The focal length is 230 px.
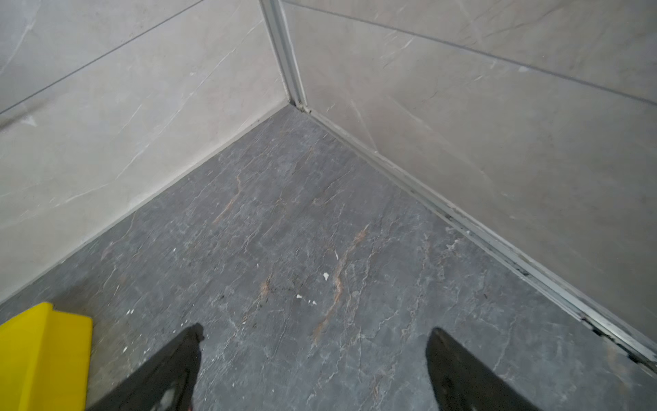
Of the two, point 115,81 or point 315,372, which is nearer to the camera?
point 315,372

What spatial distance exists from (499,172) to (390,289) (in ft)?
0.67

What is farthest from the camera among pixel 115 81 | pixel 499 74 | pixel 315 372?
pixel 115 81

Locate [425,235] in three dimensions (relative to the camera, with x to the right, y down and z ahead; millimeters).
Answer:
(157, 44, 338)

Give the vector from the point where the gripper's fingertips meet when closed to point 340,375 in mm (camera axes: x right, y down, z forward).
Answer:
(28, 142, 180)

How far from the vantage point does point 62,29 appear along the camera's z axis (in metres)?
0.33

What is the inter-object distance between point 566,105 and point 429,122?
14.7 centimetres

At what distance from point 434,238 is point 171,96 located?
0.53 metres

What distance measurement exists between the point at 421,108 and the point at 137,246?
56.4cm

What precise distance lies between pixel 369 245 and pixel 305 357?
6.47 inches

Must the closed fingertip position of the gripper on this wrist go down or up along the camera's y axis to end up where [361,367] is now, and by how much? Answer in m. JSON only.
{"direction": "down", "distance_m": 0.132}

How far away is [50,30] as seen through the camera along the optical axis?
1.070 feet

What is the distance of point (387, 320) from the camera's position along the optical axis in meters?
0.29

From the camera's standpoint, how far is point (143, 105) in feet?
1.43

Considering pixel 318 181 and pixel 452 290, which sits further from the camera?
pixel 318 181

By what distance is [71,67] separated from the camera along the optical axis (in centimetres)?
35.5

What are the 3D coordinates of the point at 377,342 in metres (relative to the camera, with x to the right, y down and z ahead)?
(0.074, 0.160, 0.284)

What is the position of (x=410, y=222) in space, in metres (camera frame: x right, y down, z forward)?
(0.142, 0.028, 0.352)

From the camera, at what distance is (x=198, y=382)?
30.3 cm

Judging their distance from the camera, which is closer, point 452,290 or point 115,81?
point 452,290

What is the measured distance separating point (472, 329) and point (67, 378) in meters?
0.53

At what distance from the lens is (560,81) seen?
8.24 inches

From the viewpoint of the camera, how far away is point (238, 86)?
511 millimetres

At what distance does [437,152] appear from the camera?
364mm

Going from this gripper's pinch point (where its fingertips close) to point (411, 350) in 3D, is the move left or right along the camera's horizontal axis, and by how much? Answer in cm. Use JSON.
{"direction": "right", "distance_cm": 11.2}

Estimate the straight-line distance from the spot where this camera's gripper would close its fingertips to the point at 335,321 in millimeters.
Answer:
233

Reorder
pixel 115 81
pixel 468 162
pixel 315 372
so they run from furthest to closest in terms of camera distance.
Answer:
pixel 115 81, pixel 468 162, pixel 315 372
